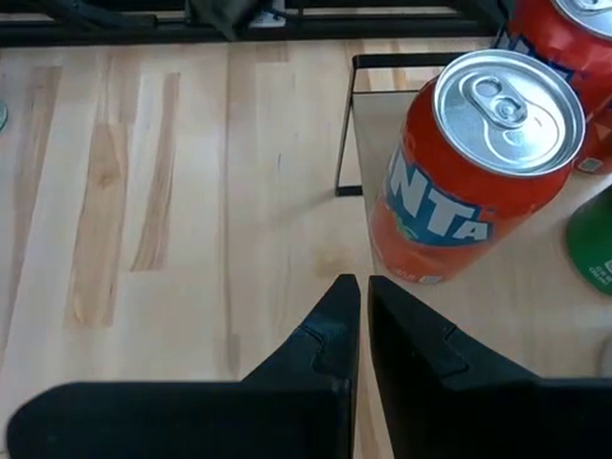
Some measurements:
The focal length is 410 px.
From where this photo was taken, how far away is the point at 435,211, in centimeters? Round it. About 16 cm from the camera.
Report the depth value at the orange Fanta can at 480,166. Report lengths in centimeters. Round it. It's roughly 13 cm from the lens.
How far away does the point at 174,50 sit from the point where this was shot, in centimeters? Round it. 50 cm from the camera.
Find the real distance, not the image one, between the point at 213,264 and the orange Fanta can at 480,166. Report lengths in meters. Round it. My estimate is 0.31 m.
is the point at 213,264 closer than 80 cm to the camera Yep
